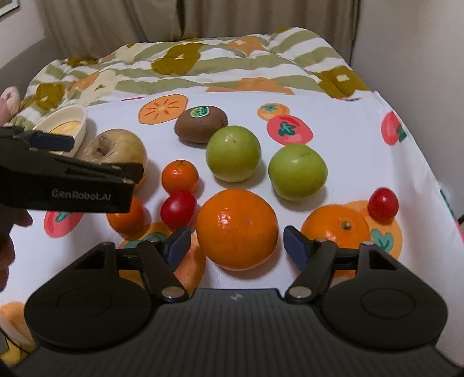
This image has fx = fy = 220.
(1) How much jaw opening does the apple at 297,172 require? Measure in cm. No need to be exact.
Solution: 5
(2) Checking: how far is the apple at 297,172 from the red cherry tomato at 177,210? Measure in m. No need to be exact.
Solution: 0.11
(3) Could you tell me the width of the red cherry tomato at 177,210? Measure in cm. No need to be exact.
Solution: 3
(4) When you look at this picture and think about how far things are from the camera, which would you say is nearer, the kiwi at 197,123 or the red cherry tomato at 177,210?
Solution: red cherry tomato
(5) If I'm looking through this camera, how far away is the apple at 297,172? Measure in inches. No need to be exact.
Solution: 7
